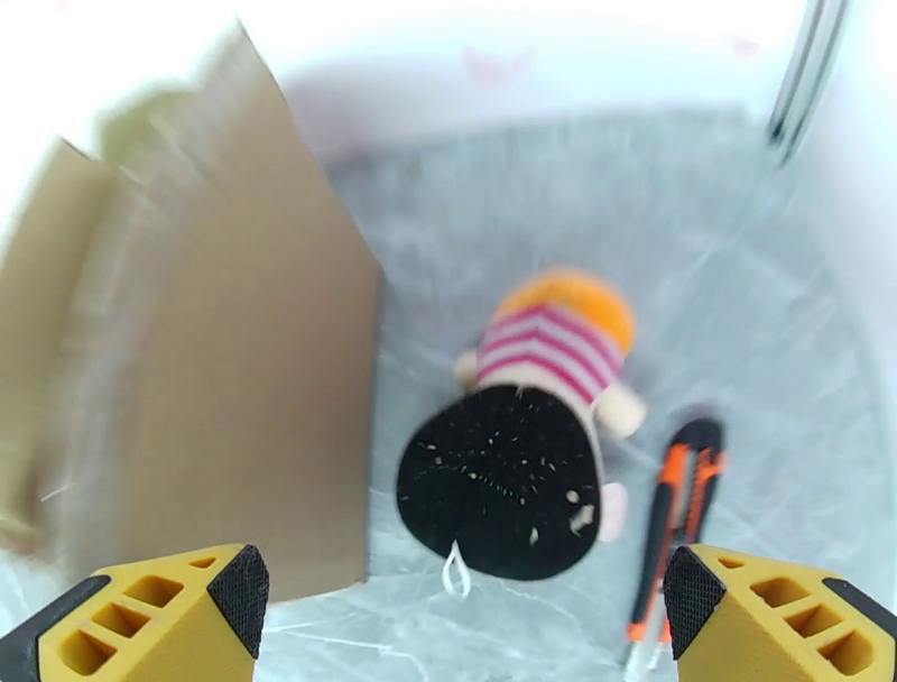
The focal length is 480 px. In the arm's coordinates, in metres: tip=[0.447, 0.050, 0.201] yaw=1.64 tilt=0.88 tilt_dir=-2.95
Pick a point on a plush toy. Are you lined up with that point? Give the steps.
Plush toy: at (502, 488)
Going straight down, the gripper lands at: (508, 554)
Offset right in the picture ~ -0.001 m
Offset up in the picture ~ 0.029 m
Picture right, in the arm's axes = (cos(yaw), sin(yaw)) = (cos(1.64), sin(1.64)) = (-0.069, 0.998)
Picture up, in the arm's axes = (-sin(yaw), cos(yaw)) = (-0.998, -0.069)
Move = offset right * picture right + offset up * picture up = -0.001 * (-0.069, 0.998) + 0.029 * (-0.998, -0.069) = (-0.029, -0.003) m
Target = tip + move = (0.447, 0.050) + (-0.029, -0.003) = (0.418, 0.047) m
Length of the move = sqrt((-0.029)**2 + (-0.003)**2) = 0.029 m
Lined up (within 0.02 m)? 0.029 >= 0.02, so no
